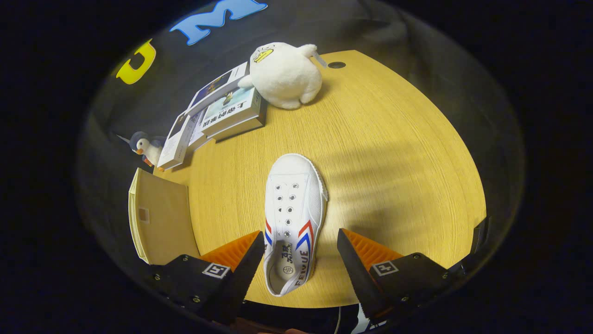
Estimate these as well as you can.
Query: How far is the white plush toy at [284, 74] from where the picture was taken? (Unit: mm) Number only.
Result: 232
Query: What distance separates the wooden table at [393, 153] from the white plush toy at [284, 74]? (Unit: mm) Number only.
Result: 263
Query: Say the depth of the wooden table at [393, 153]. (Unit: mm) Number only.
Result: 232
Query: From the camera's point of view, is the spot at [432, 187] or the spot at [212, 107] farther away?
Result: spot at [212, 107]
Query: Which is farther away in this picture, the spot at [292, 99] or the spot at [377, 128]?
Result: spot at [292, 99]
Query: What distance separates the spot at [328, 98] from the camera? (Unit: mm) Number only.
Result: 311
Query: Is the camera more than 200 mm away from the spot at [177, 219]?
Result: Yes
